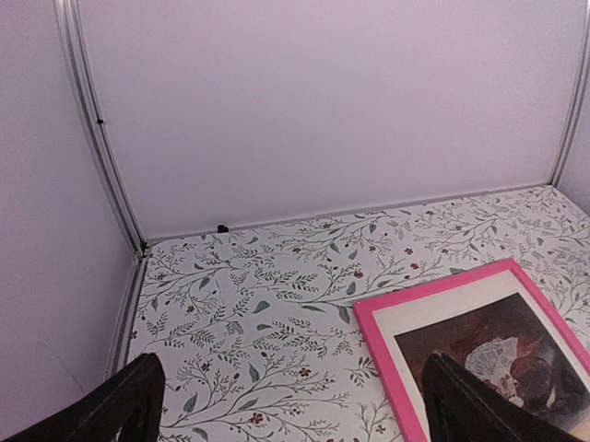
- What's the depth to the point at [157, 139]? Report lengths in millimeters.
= 537
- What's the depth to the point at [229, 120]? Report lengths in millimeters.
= 541
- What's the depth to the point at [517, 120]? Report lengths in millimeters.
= 623
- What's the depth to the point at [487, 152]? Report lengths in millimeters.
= 662
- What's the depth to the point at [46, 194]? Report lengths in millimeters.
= 349
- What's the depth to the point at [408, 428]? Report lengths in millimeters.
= 295
